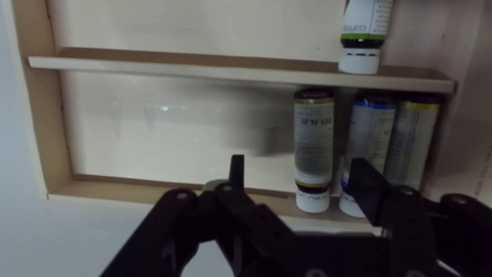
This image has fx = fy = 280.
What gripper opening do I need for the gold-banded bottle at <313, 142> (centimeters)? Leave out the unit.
2.4
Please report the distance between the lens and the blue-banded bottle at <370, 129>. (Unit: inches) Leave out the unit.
6.5
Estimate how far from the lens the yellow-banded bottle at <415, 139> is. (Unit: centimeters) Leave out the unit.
16.4
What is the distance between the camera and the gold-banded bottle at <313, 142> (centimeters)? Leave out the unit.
17.1
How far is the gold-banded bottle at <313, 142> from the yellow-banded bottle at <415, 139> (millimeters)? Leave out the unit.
58
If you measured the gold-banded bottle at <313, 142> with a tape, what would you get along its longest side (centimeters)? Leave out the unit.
8.1
